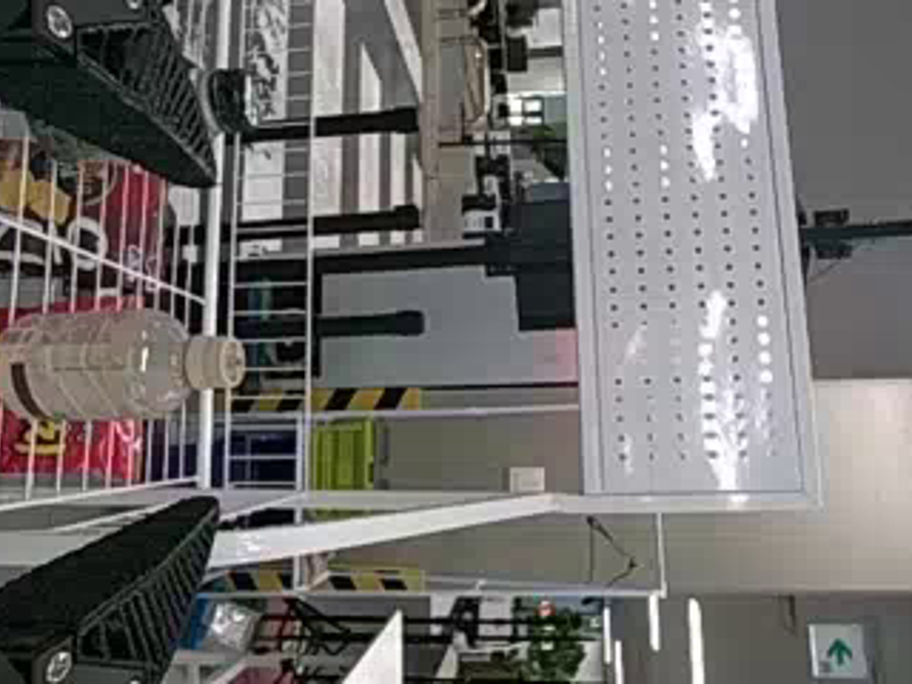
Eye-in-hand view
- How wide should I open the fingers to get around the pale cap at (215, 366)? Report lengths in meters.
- I'd estimate 0.031 m.
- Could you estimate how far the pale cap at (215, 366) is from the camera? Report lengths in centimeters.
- Roughly 34.2 cm from the viewpoint.
